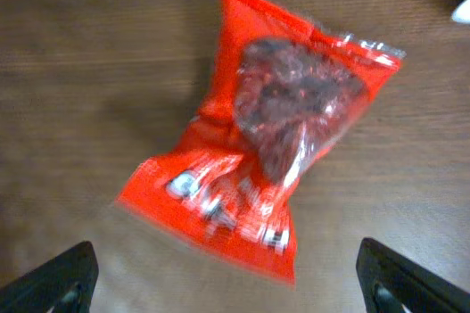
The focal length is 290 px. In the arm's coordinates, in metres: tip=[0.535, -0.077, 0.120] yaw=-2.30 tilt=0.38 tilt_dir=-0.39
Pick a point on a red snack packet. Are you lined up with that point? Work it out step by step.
Red snack packet: pixel (300, 77)
Spot straight below the gripper: (244, 200)
Offset right in the image ≈ 0.029 m
Offset up in the image ≈ 0.069 m
Image right, in the arm's axes = (cos(yaw), sin(yaw)) = (cos(-2.30), sin(-2.30)) = (-0.666, -0.746)
Image up, in the arm's axes = (-sin(yaw), cos(yaw)) = (0.746, -0.666)
Move = offset right × image right + offset up × image up = 0.029 × (-0.666, -0.746) + 0.069 × (0.746, -0.666) = (0.032, -0.068) m
Target = tip + move = (0.535, -0.077) + (0.032, -0.068) = (0.567, -0.145) m
Distance to move = √(0.032² + (-0.068)²) = 0.075 m
Lined up (within 0.02 m)? 0.075 ≥ 0.02, so no
